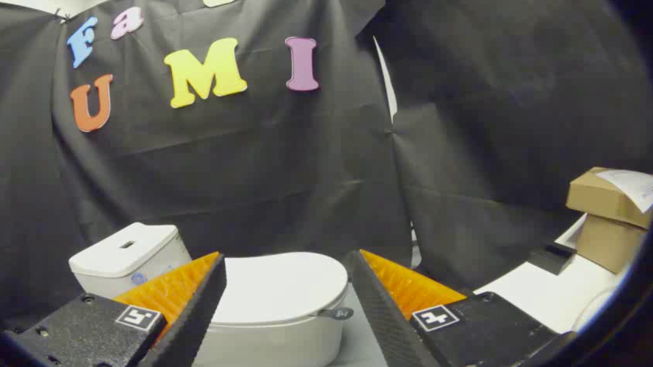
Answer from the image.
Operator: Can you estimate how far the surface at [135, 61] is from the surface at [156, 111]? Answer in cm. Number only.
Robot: 36.3
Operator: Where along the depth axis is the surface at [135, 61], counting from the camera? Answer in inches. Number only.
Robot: 33.2
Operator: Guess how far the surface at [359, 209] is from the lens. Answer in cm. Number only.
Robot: 124.1
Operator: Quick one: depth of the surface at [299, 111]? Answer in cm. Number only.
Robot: 113.5
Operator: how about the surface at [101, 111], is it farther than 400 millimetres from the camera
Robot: Yes.
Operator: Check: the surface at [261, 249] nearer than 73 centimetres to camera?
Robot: No.
